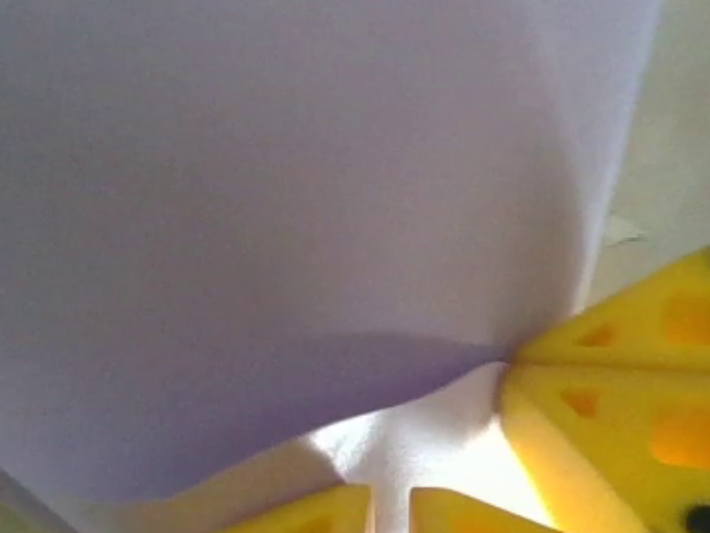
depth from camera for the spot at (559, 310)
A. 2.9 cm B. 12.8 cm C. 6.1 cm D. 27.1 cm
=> B
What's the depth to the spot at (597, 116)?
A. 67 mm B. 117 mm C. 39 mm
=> B
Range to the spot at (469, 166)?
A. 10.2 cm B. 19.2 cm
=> A
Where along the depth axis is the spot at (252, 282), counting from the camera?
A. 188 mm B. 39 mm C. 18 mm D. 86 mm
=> D
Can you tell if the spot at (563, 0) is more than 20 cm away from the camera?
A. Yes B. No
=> B
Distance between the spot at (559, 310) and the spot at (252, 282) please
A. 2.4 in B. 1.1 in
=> A
